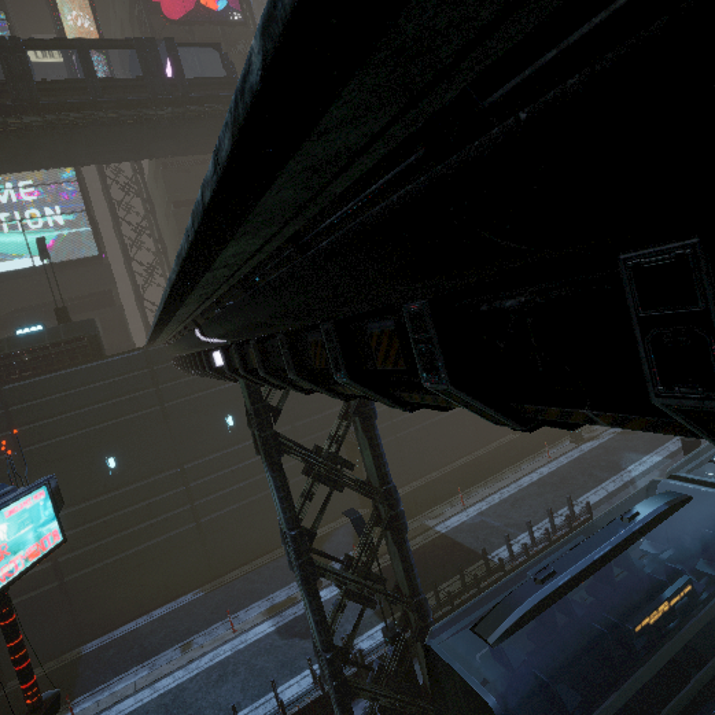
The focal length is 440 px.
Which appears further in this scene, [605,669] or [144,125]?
[144,125]

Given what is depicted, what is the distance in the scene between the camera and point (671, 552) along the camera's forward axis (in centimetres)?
1178

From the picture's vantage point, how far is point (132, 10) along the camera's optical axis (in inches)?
1263

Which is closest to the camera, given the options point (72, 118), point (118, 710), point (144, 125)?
point (118, 710)

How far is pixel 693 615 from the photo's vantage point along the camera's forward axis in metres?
12.1

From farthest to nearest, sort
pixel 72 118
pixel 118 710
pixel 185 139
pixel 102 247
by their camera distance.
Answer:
pixel 102 247 → pixel 185 139 → pixel 72 118 → pixel 118 710

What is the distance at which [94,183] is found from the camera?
65.7 meters

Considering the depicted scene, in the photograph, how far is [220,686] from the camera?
15165 mm

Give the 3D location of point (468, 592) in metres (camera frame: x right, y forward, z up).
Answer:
(3.81, 16.08, -8.19)

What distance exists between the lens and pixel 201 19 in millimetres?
30398

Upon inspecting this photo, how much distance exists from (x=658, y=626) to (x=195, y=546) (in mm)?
18971

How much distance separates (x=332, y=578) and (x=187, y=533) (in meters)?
13.4

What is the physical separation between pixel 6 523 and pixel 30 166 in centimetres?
2212

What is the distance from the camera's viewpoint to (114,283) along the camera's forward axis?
29.1 m

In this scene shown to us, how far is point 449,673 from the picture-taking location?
27.0 ft

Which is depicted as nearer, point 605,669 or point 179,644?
point 605,669

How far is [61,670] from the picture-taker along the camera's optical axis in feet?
58.8

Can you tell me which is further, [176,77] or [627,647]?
[176,77]

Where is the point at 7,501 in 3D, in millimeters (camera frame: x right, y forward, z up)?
(-7100, 8536, -2910)

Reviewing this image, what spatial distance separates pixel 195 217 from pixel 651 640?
11.7 m

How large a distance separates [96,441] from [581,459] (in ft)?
80.9

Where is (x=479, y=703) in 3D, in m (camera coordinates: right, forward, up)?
(1.95, 7.57, -5.62)

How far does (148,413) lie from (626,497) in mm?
21992
